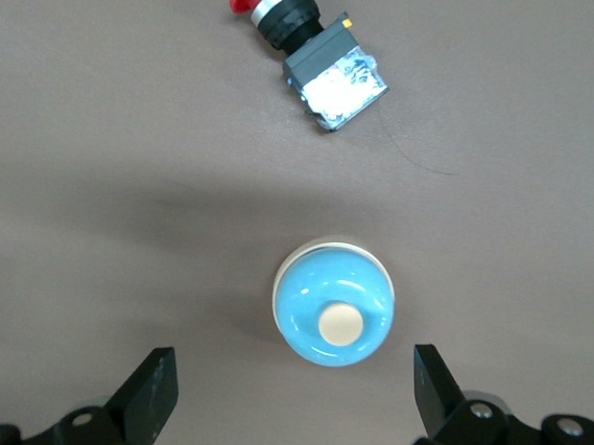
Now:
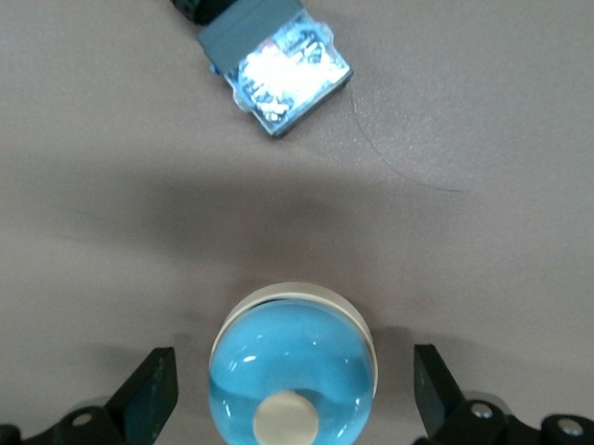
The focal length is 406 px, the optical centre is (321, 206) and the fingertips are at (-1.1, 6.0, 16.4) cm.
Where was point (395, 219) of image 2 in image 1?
[405, 193]
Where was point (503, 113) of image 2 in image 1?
[483, 120]
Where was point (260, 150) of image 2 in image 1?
[312, 141]
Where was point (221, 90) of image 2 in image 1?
[287, 96]
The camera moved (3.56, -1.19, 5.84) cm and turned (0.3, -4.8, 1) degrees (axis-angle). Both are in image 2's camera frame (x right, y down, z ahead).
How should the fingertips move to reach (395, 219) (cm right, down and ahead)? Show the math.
Same point in image 1: (405, 193)
Lens distortion: small
With the camera's turn undone = (405, 193) rotated by (-0.3, 4.8, -1) degrees = (441, 193)
Parallax in x = 441 - 395 = 46 px
Pixels from centre = 441 - 321 = 120 px
Depth = (focal length * move right - pixels from centre * move ahead) / parallax = (406 * 3.56 - 120 * 5.84) / 46 = (1445.36 - 700.8) / 46 = 744.56 / 46 = 16.2 cm
Right of the camera = (x - centre x) * depth / focal length = (395 - 321) * 16.2 / 406 = 3.0 cm
Down from the camera = (y - centre y) * depth / focal length = (219 - 206) * 16.2 / 406 = 0.5 cm
Offset = (right, down, depth) - fingertips = (3.0, 0.5, 16.2) - (-1.1, 6.0, 16.4) = (4.1, -5.5, -0.2) cm
If I closed now, would that point be between the fingertips? no
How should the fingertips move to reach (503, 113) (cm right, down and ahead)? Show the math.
Same point in image 1: (483, 120)
Lens distortion: small
With the camera's turn undone = (483, 120) rotated by (-0.3, 4.8, -1) degrees = (522, 116)
Parallax in x = 522 - 503 = 19 px
Pixels from centre = 522 - 321 = 201 px
Depth = (focal length * move right - pixels from centre * move ahead) / parallax = (406 * 3.56 - 201 * 5.84) / 19 = (1445.36 - 1173.84) / 19 = 271.52 / 19 = 14.3 cm
Right of the camera = (x - centre x) * depth / focal length = (503 - 321) * 14.3 / 406 = 6.4 cm
Down from the camera = (y - centre y) * depth / focal length = (113 - 206) * 14.3 / 406 = -3.3 cm
Offset = (right, down, depth) - fingertips = (6.4, -3.3, 14.3) - (-1.1, 6.0, 16.4) = (7.5, -9.3, -2.1) cm
If I closed now, would that point be between the fingertips? no
